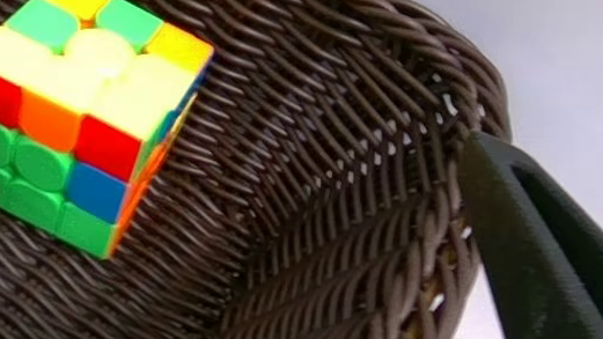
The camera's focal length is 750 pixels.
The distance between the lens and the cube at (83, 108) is 194 mm.
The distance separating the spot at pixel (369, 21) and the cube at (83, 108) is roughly 90 mm.
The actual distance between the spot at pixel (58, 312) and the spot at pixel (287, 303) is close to 73 mm.
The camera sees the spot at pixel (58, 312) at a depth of 226 mm.
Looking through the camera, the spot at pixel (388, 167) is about 229 mm away.
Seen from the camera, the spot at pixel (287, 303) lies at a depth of 214 mm.
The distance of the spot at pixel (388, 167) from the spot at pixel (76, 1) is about 105 mm.
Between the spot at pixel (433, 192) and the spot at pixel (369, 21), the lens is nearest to the spot at pixel (433, 192).
